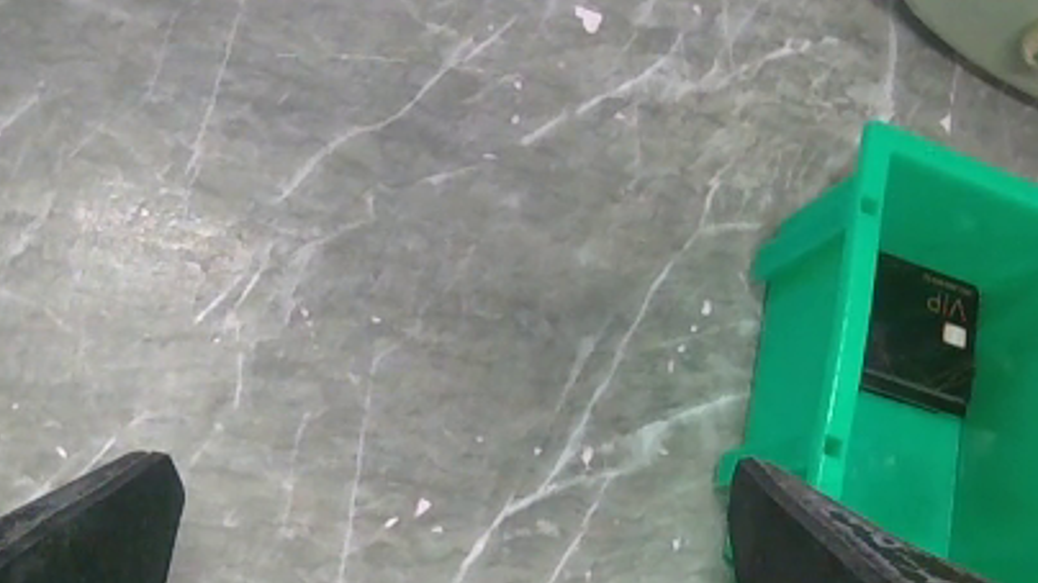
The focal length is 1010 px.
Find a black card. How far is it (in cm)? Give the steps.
Position in the image: (923, 312)
Edge pixels: (914, 404), (932, 271)
Apparent size = √((932 - 914)² + (404 - 271)²) = 134 px
Actual size ≈ 6.0 cm
Distance = focal length × actual size / apparent size = 1010 × 6.0 / 134 = 45.2 cm
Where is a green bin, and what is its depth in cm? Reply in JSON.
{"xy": [1003, 491], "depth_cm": 39.8}
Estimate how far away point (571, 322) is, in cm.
40.1
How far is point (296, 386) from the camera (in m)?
0.368
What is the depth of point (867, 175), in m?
0.356
